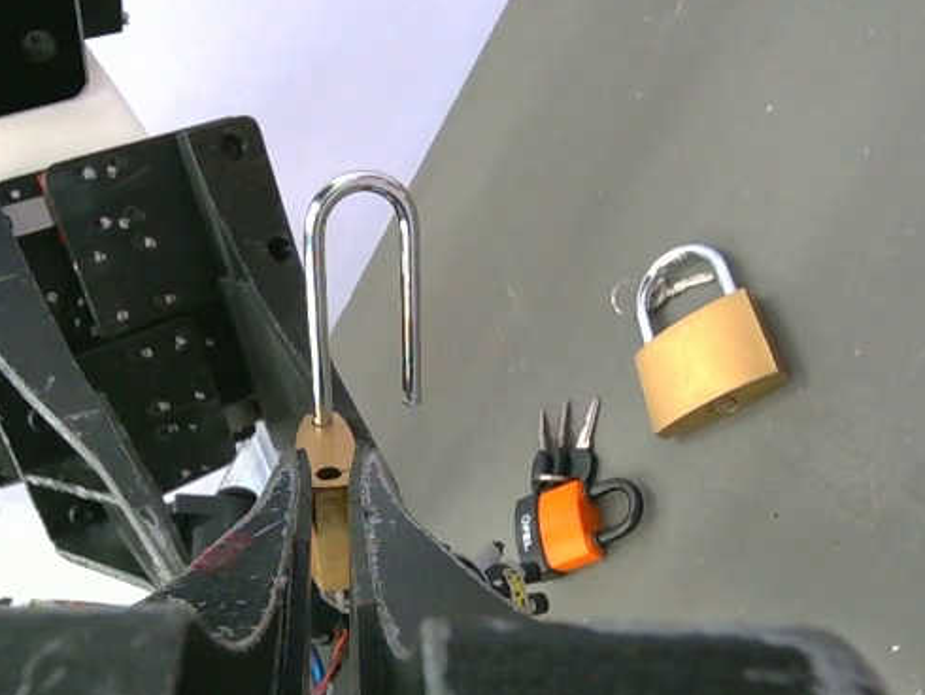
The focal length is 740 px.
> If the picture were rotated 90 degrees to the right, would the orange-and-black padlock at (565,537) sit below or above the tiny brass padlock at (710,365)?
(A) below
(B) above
B
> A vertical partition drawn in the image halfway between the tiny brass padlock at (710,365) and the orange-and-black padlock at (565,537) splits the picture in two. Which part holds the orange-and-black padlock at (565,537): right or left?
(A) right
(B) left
B
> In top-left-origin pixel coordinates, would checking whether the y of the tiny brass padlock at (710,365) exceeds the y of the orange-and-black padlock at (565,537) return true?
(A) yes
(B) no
B
